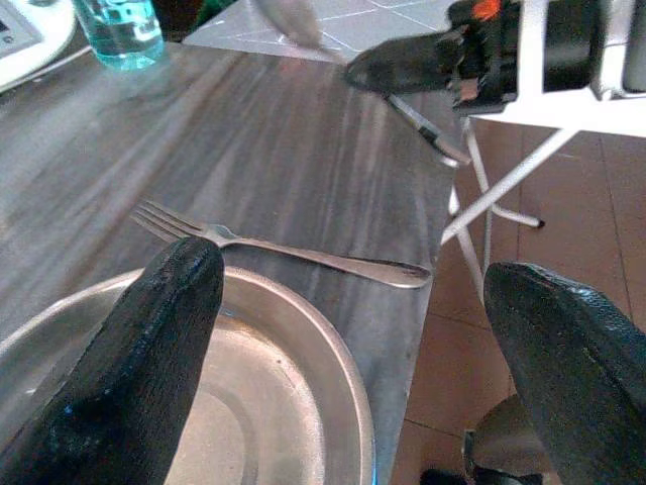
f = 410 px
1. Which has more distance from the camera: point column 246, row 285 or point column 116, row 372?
Measured from the camera, the farther of point column 116, row 372 and point column 246, row 285 is point column 246, row 285.
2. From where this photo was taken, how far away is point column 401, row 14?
The estimated depth of point column 401, row 14 from the camera is 18.9 inches.
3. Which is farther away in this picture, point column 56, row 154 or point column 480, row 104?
Measured from the camera, the farther of point column 56, row 154 and point column 480, row 104 is point column 56, row 154.
